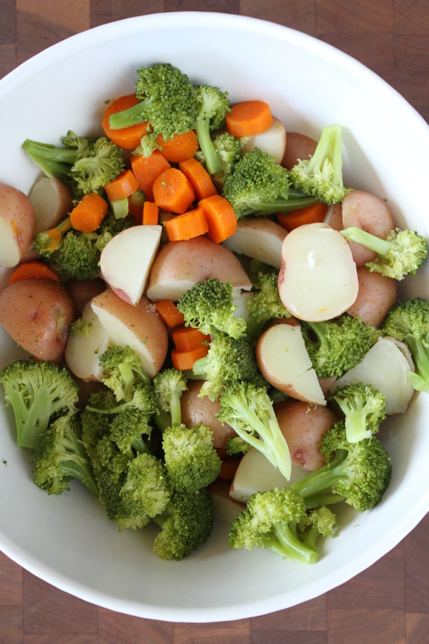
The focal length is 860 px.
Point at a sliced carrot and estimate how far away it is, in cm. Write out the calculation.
Pixel: (124, 132)
Endpoints: (118, 97), (130, 149)
Size in pixels = √((130 - 118)² + (149 - 97)²) = 53 px
Physical size ≈ 3.1 cm
Distance from the camera = focal length · physical size / size in pixels = 860 · 3.1 / 53 = 50.3 cm
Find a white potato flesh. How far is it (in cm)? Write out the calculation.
Pixel: (317, 273)
Endpoints: (312, 224), (321, 319)
Size in pixels = √((321 - 312)² + (319 - 224)²) = 95 px
Physical size ≈ 5.4 cm
Distance from the camera = focal length · physical size / size in pixels = 860 · 5.4 / 95 = 48.9 cm
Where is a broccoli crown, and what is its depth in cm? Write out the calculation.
Pixel: (255, 422)
Endpoints: (229, 386), (290, 474)
Size in pixels = √((290 - 229)² + (474 - 386)²) = 107 px
Physical size ≈ 6.0 cm
Distance from the camera = focal length · physical size / size in pixels = 860 · 6.0 / 107 = 48.2 cm
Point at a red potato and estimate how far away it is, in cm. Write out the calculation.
Pixel: (304, 431)
Endpoints: (297, 400), (313, 471)
Size in pixels = √((313 - 297)² + (471 - 400)²) = 73 px
Physical size ≈ 4.2 cm
Distance from the camera = focal length · physical size / size in pixels = 860 · 4.2 / 73 = 49.5 cm
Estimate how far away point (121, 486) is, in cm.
49.8
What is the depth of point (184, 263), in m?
0.490
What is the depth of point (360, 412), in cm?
48.4
